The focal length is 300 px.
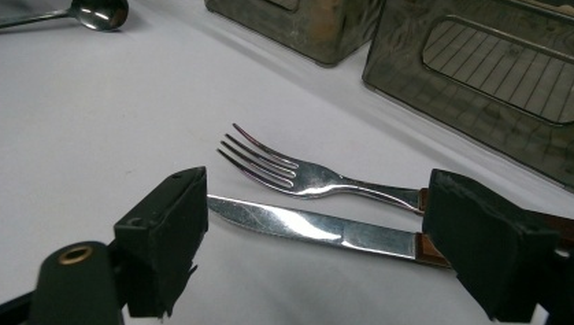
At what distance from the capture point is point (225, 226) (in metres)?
0.143

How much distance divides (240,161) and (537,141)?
16.1 cm

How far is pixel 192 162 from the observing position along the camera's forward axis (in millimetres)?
166

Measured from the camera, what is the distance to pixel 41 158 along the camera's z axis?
16.5 centimetres

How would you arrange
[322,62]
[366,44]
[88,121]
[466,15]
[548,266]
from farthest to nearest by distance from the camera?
[366,44]
[322,62]
[88,121]
[466,15]
[548,266]

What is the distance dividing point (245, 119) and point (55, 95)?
0.132 metres

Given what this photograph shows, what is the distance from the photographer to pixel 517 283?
0.213 feet

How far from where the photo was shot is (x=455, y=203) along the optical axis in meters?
0.083

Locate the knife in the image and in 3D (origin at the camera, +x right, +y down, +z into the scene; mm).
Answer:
[304, 226], at (8, 31, 142)

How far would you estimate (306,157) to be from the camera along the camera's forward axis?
0.563ft

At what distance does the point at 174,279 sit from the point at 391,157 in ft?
0.456

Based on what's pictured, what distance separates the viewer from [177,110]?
0.633 ft

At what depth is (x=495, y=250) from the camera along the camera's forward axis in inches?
2.72

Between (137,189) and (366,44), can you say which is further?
(366,44)

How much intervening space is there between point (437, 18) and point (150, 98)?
0.181m

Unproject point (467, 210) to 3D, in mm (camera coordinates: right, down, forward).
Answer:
(48, 13, 78)

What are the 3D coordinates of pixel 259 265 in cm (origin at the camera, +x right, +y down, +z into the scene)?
(-1.2, 4.5, 13.2)

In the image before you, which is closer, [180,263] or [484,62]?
[180,263]
